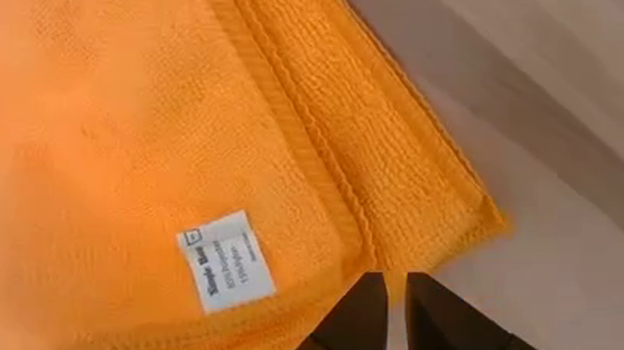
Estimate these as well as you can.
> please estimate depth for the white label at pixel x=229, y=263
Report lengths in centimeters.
14.4
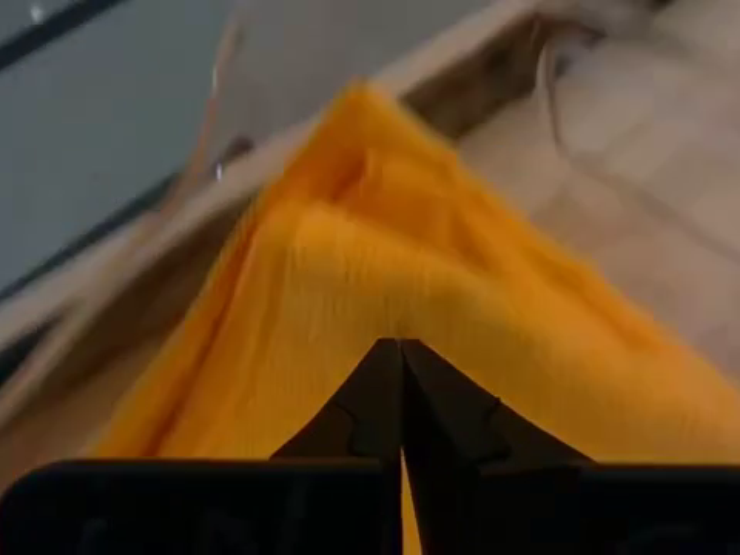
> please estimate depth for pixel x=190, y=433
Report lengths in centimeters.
15.0
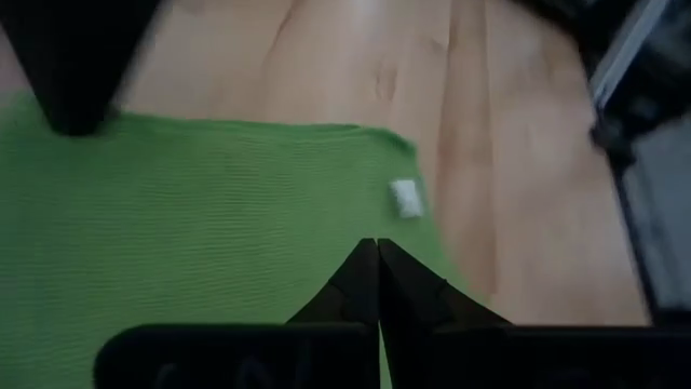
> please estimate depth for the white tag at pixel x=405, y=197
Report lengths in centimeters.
21.8
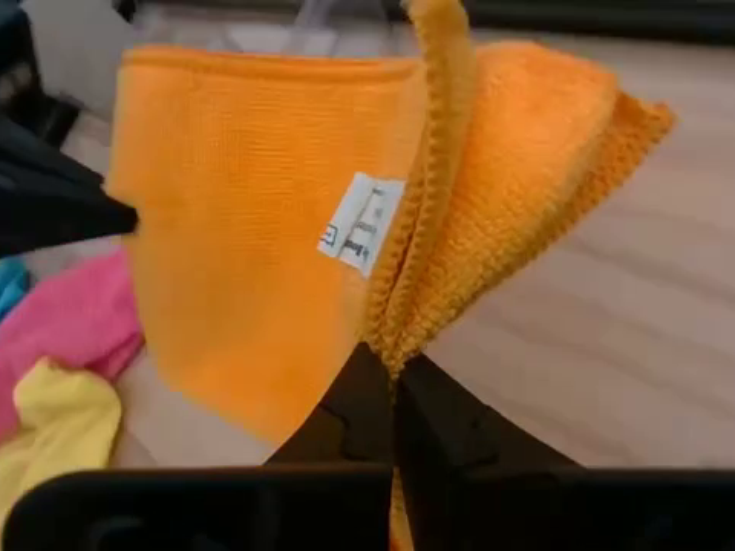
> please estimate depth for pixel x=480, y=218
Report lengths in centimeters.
10.3
